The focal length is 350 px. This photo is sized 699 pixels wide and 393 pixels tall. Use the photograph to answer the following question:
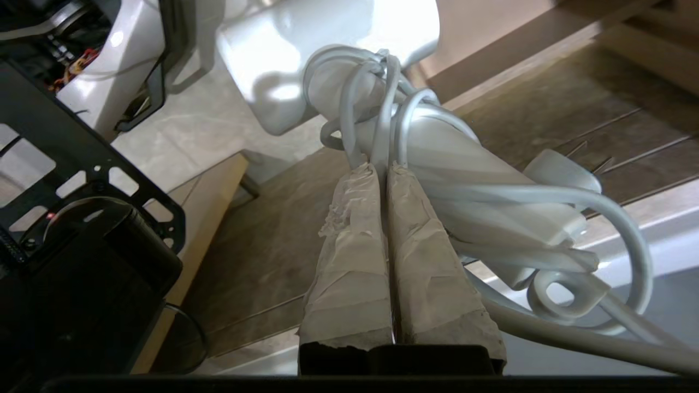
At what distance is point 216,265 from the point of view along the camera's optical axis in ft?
2.867

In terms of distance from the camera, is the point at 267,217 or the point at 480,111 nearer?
the point at 480,111

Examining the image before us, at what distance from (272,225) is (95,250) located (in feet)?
2.028

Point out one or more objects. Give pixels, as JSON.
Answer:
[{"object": "hair dryer", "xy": [349, 71]}]

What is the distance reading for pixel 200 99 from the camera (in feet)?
3.085

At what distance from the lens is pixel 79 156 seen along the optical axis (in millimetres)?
350

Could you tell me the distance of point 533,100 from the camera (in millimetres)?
638

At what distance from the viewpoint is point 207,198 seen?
88.8 centimetres

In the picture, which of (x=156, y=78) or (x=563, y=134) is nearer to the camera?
(x=563, y=134)

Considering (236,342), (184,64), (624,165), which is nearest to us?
(624,165)

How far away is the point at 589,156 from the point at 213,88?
2.806 feet

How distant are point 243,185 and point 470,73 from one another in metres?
0.693

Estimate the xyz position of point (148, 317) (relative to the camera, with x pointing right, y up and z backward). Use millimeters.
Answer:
(-157, -94, -269)

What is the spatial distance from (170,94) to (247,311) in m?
0.630

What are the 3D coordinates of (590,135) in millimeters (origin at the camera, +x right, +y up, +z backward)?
(355, 90, -513)

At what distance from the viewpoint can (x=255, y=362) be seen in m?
0.632

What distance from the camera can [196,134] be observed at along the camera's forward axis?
1001mm

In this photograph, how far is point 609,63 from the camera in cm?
58.9
